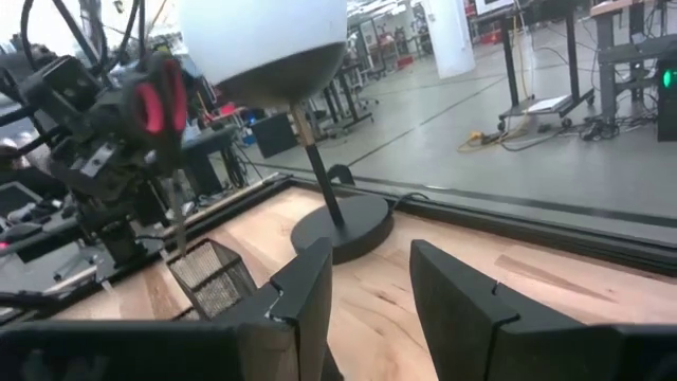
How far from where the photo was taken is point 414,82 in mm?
5209

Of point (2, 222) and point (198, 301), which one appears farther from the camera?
point (2, 222)

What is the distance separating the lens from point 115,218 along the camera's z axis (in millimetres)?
631

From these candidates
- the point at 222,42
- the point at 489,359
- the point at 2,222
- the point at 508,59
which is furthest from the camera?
the point at 508,59

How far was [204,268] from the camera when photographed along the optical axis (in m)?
0.383

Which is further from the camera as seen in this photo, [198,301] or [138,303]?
[138,303]

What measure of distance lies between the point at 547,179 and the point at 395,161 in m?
1.475

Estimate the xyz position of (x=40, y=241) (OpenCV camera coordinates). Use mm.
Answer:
(-871, 141, 989)

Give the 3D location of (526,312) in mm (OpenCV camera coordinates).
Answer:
(34, 22, 62)

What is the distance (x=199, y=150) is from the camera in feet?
3.875

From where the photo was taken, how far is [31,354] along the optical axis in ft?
0.118

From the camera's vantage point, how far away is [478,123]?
141.95 inches

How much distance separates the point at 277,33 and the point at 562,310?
1.199 ft

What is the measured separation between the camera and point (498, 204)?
2.116 meters

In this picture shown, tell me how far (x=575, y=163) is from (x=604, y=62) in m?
0.770

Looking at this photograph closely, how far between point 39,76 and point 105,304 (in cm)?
40.3

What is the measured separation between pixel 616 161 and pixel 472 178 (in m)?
0.863

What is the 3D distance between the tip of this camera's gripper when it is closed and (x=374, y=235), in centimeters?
34.4

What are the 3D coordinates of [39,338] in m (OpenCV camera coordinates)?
(-0.031, 0.015, 0.035)

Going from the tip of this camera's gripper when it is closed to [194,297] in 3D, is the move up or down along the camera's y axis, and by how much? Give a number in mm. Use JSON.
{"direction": "down", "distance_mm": 77}

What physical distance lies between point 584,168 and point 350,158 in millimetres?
2145

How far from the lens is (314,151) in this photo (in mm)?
468

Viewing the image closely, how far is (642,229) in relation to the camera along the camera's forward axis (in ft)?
5.126

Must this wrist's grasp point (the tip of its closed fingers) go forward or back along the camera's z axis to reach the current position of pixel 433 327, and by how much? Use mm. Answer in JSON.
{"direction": "back", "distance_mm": 22}

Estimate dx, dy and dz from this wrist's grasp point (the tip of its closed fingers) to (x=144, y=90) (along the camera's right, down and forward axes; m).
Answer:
(-0.185, -0.110, 0.194)

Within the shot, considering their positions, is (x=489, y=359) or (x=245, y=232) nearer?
(x=489, y=359)

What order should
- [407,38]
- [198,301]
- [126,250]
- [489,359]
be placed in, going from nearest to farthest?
[489,359]
[198,301]
[126,250]
[407,38]
